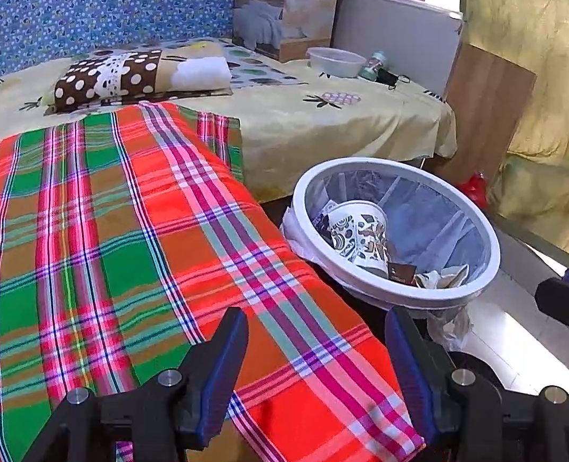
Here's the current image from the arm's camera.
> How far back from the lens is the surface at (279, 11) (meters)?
~1.061 metres
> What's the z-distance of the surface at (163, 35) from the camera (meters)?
~1.214 metres
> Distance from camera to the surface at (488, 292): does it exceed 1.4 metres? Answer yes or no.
no
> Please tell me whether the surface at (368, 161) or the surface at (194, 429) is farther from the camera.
the surface at (368, 161)
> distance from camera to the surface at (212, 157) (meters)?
~0.386 metres
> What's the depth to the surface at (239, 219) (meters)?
~0.297 metres
